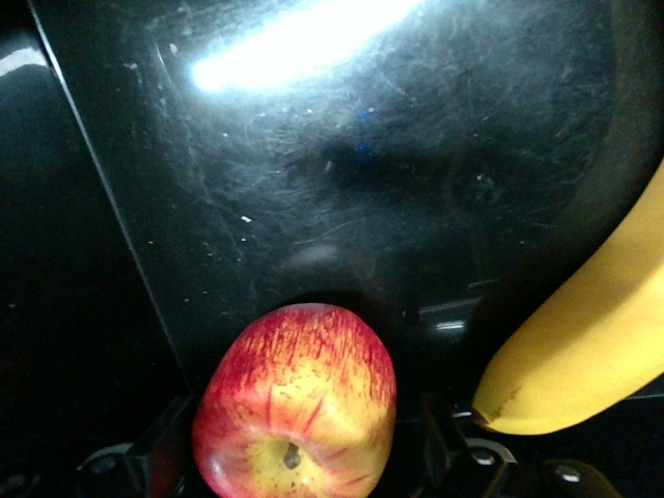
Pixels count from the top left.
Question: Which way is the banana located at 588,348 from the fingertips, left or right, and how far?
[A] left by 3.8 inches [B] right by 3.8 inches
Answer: B

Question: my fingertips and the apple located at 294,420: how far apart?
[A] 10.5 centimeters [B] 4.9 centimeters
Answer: B

